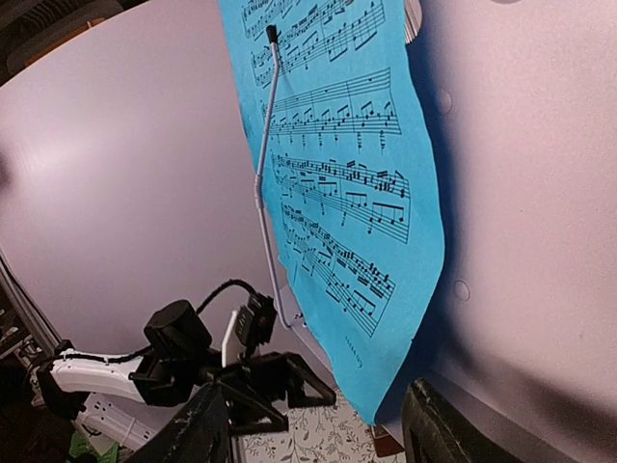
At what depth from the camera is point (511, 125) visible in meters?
0.072

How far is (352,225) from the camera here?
0.504 ft

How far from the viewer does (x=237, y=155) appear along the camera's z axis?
0.606 meters

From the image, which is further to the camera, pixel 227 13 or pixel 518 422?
pixel 227 13

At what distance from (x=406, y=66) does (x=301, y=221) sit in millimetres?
144

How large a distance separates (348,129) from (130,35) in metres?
0.594

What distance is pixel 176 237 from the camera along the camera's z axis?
2.012 feet

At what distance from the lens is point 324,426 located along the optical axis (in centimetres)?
63.0

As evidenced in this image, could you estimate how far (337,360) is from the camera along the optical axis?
157mm

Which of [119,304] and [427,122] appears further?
[119,304]

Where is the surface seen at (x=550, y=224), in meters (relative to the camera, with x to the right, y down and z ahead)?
(0.062, -0.001, 0.069)

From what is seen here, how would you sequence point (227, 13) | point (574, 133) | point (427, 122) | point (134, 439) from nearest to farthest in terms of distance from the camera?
point (574, 133) → point (427, 122) → point (227, 13) → point (134, 439)

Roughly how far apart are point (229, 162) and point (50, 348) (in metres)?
0.607

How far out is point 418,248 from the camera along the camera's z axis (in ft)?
0.354

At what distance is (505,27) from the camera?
0.061m

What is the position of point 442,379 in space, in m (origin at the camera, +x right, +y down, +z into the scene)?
(0.059, 0.066, 0.128)

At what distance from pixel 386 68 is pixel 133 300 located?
2.248ft

